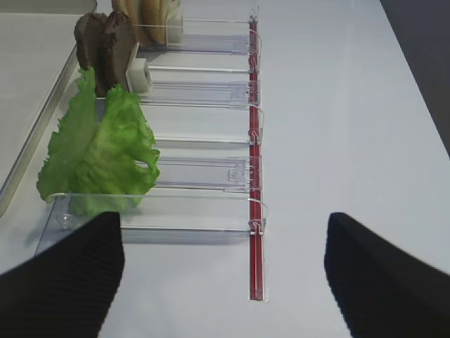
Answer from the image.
* **the red strip at <256, 212> distance (gripper tips):** 20 centimeters.
* **the lettuce at <99, 151> left/right of gripper:** Left.
* **fingertip plane to the lettuce at <99, 151>:** 16 centimeters.
